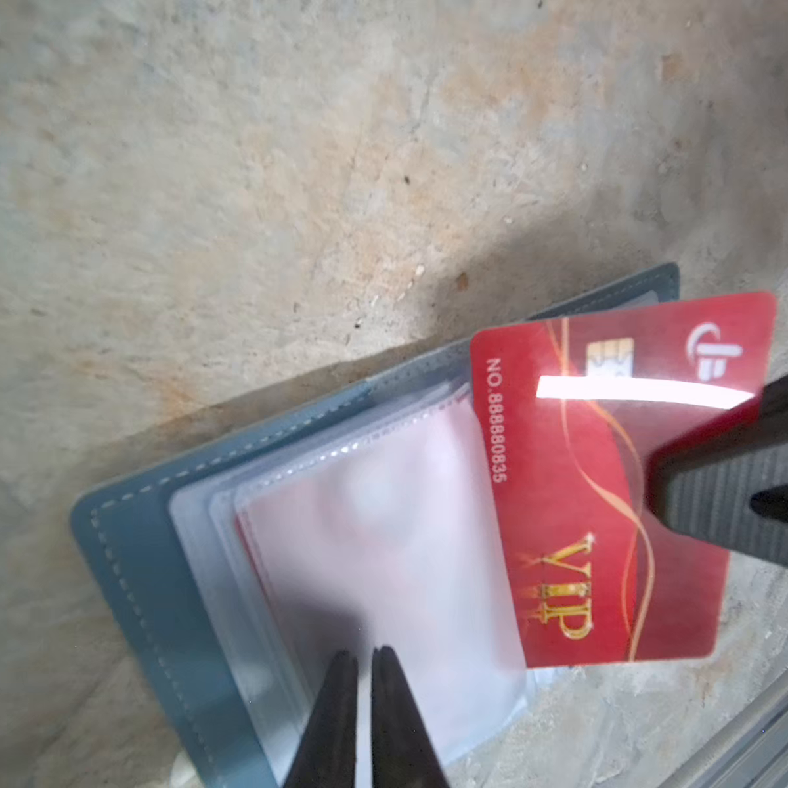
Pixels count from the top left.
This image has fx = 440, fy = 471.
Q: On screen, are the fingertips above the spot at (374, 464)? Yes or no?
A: No.
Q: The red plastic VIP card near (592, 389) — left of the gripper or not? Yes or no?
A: no
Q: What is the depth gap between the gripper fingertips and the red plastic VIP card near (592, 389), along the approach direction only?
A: The red plastic VIP card near (592, 389) is 0.021m ahead.
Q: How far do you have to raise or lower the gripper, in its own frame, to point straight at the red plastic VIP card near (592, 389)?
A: For the arm to point straight at the red plastic VIP card near (592, 389), its up/down shift in gripper coordinates is 0.052m up.
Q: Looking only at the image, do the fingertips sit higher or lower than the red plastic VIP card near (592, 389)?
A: In the image, the fingertips appear lower than the red plastic VIP card near (592, 389).
